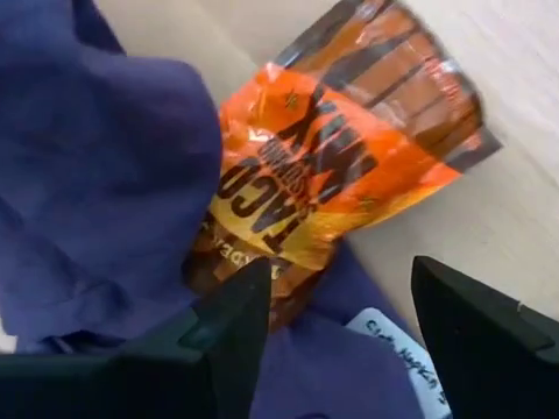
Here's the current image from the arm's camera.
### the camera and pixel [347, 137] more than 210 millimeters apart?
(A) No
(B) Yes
(A)

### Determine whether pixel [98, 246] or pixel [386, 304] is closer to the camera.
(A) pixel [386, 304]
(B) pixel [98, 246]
(B)

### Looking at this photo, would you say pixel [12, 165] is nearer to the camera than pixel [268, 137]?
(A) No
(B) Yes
(B)

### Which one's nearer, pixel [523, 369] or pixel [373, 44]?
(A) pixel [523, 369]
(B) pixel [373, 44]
(A)

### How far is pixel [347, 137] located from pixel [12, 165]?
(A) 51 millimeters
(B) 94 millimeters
(B)

